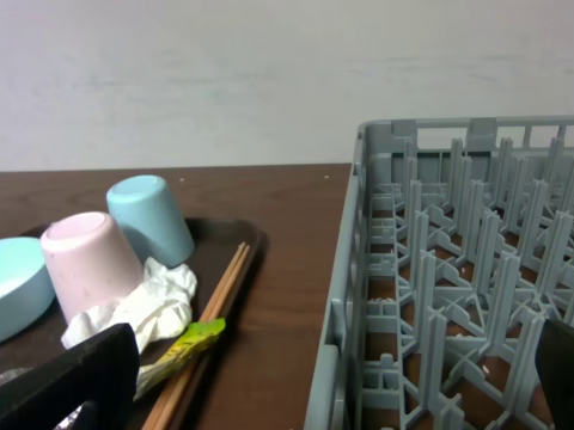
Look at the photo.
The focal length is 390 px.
> Camera's-eye view: which sideways move, right or left, would carry the gripper clear of the light-blue cup @ 145,210?
right
> A puck slides from the light-blue cup @ 145,210 horizontally toward the left border of the image. Will it go over the image's central vertical line?
no
> Would a gripper nudging the light-blue bowl @ 4,272 straight to the image's closest side edge push it left or right?
left
